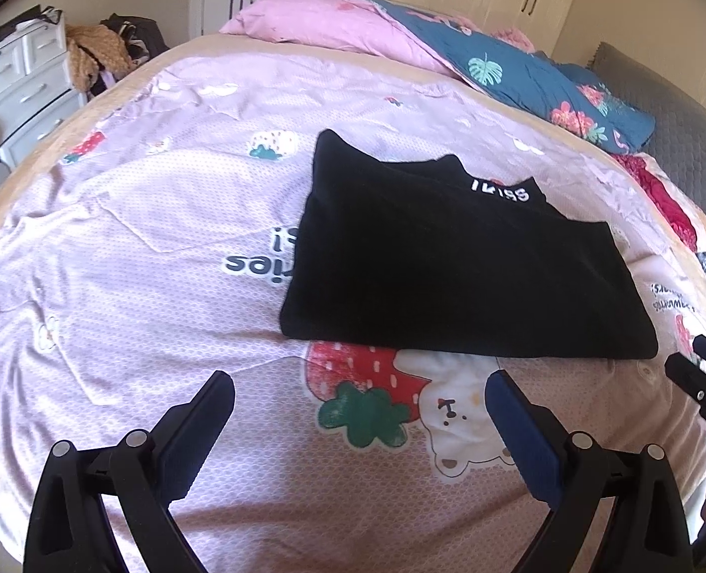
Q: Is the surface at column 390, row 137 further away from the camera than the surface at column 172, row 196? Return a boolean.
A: true
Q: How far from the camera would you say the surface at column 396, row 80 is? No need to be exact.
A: 54 cm
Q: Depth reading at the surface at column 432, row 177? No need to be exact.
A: 34 cm
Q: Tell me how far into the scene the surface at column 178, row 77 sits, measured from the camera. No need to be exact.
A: 42 cm
